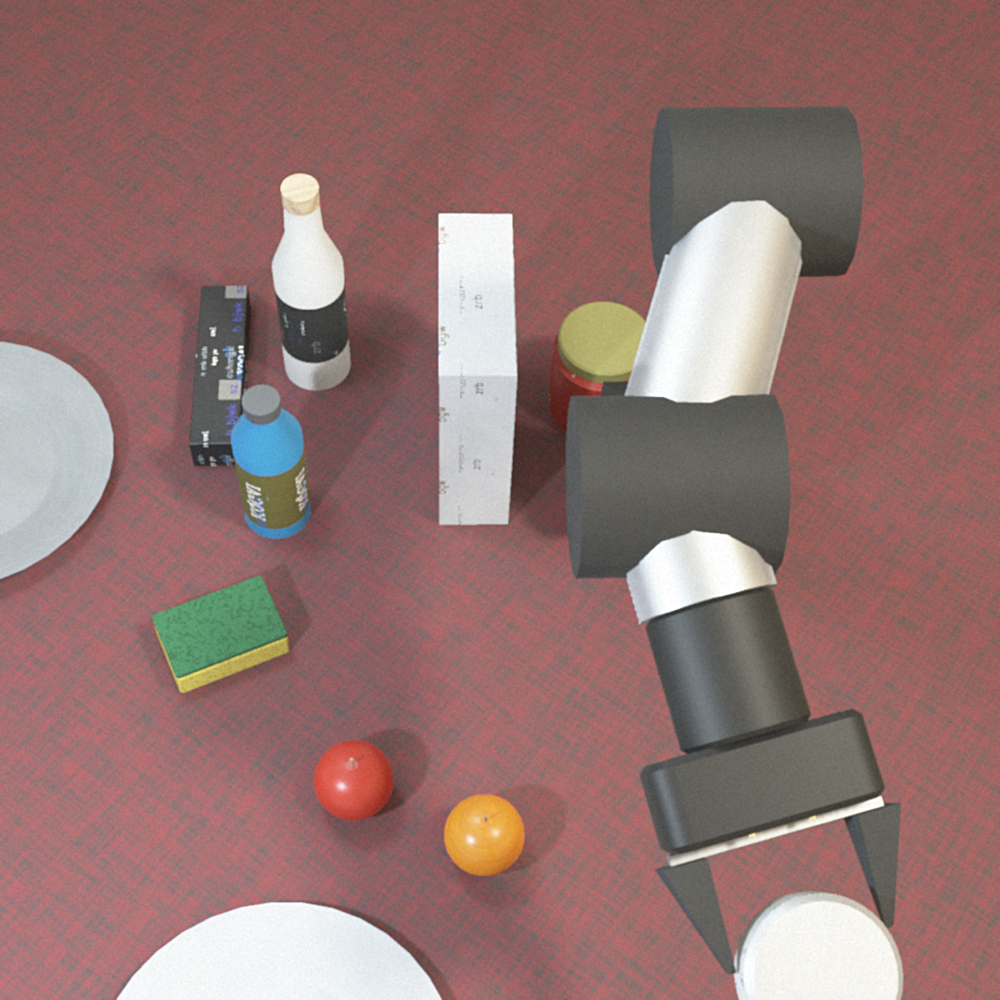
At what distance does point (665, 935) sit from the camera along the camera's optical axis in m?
1.239

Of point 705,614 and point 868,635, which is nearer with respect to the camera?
point 705,614

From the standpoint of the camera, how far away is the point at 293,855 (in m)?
1.265

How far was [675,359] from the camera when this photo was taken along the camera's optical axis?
92.6cm

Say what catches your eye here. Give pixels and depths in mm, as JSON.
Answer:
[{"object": "sponge", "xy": [221, 633], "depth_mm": 1332}]

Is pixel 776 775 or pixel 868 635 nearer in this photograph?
pixel 776 775

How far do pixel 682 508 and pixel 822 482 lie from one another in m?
0.615

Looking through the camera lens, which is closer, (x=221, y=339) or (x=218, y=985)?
(x=218, y=985)

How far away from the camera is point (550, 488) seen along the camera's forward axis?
1456 millimetres

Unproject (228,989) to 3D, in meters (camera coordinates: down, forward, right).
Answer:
(0.356, 1.202, -0.197)

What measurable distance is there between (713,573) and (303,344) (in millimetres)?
660

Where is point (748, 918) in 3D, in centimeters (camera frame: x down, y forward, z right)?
(31.6, 124.8, 18.8)

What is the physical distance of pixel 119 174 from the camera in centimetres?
164.6

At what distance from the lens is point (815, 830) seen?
128.8 cm

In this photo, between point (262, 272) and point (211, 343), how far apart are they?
0.409 ft

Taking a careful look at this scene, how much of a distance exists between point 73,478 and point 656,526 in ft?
2.338

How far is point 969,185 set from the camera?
65.82 inches

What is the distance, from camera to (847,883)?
49.82 inches
